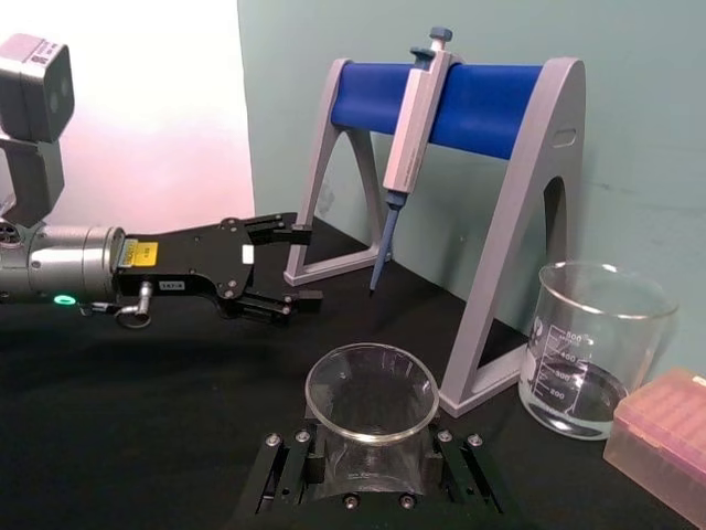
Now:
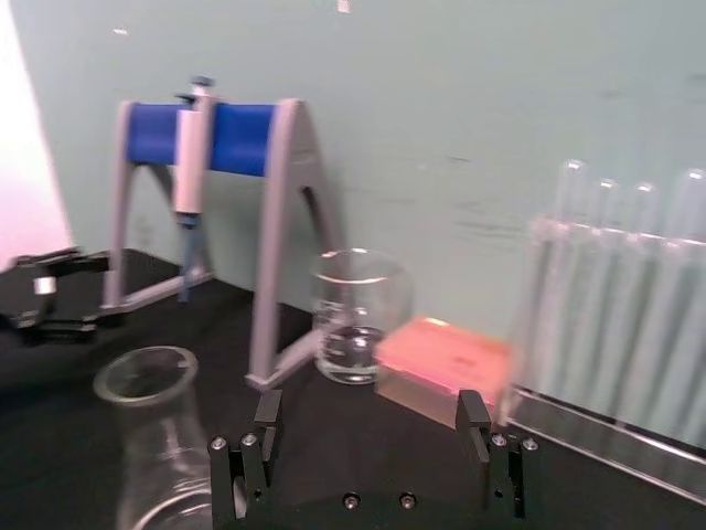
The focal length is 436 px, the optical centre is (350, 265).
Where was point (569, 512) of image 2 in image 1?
out of view
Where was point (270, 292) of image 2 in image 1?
[488, 302]
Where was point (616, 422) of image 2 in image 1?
out of view
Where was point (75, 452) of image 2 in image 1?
[253, 435]
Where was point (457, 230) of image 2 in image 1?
out of view
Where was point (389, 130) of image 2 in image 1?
[693, 109]
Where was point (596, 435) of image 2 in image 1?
out of view
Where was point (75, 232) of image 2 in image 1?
[260, 190]
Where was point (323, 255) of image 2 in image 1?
[556, 265]
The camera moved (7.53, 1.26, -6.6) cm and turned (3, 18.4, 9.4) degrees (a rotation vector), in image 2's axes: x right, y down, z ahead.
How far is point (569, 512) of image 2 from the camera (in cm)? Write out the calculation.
In image 1: out of view, so can't triangulate
Depth ≈ 30.3 cm
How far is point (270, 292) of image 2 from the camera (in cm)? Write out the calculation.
In image 1: (488, 302)
Lens distortion: small
With the camera's turn undone = (488, 302) rotated by (-3, -18.4, -9.4) degrees = (350, 312)
Disparity in x = 350 - 270 = 80 px
Pixels from centre = 350 - 350 = 0 px
Depth = (focal length · move right - pixels from centre · move ahead) / disparity = (436 · 7.53 - 0 · (-6.6)) / 80 = (3283.08 - 0) / 80 = 3283.08 / 80 = 41.0 cm
